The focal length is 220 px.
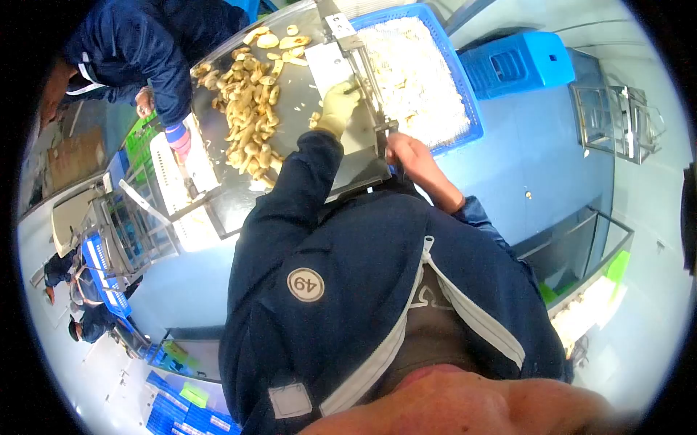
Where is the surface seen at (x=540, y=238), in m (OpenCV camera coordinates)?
(1.449, 0.157, 1.372)

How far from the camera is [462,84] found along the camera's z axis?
64.1 centimetres

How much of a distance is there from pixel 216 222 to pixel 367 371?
70.7cm

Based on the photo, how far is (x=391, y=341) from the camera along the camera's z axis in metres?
0.13

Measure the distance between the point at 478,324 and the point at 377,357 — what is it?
7.5cm

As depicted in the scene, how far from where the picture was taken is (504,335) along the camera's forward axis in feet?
0.40

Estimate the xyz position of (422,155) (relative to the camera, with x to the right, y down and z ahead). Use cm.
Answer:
(10.0, -10.4, 34.5)

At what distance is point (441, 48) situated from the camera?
1.961ft

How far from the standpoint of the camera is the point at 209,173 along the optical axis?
560mm

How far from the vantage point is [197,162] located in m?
0.54

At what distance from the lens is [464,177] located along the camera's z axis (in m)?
1.36

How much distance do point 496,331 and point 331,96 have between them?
471 mm

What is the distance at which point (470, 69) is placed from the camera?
91.5 centimetres

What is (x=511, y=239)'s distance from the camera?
1.43 meters

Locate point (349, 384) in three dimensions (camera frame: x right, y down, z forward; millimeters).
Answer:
(-8, 108, 115)
